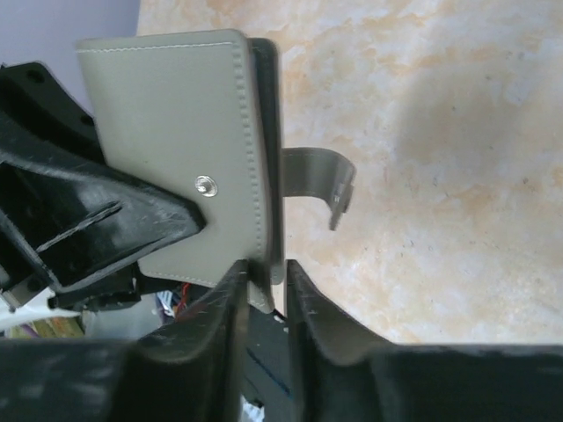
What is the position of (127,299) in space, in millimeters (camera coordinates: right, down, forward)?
(-171, 98, 418)

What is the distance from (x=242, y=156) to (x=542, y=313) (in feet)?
0.676

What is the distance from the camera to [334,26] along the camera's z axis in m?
0.316

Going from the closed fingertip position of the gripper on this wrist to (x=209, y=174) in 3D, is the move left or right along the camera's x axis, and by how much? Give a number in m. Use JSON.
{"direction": "left", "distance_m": 0.020}

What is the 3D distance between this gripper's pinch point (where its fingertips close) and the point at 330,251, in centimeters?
18.9

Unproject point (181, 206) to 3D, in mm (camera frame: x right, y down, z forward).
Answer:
(-38, -2, 145)

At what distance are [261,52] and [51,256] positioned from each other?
0.422 feet

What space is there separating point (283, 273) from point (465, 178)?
0.159 m

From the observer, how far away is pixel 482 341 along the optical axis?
24.5 cm

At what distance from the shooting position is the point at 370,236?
301mm

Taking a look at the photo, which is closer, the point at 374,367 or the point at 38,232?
the point at 374,367

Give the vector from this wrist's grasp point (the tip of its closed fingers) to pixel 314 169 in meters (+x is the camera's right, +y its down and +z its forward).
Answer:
(0.019, -0.038, 0.003)

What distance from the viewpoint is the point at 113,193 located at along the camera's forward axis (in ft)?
0.504

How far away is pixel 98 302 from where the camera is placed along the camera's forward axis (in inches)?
15.75

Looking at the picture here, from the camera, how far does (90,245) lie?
0.565ft

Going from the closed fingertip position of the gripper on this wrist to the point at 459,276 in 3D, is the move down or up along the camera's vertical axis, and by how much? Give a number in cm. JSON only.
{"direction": "down", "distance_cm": 2.2}

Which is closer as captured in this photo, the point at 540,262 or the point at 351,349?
the point at 351,349

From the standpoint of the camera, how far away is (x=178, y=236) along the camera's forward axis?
0.151m

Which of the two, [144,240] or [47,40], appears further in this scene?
[47,40]

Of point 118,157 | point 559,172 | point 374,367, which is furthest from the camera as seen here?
point 559,172

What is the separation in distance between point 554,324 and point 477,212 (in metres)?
0.077

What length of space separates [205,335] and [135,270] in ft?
1.289

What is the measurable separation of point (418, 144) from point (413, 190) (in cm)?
3.3

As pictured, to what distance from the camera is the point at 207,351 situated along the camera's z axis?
6.3 cm

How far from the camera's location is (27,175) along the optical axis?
16.4 centimetres

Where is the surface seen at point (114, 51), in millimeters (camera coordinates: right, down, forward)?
(-56, -53, 126)

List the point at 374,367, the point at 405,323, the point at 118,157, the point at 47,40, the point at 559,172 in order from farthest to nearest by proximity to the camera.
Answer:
the point at 47,40
the point at 405,323
the point at 559,172
the point at 118,157
the point at 374,367
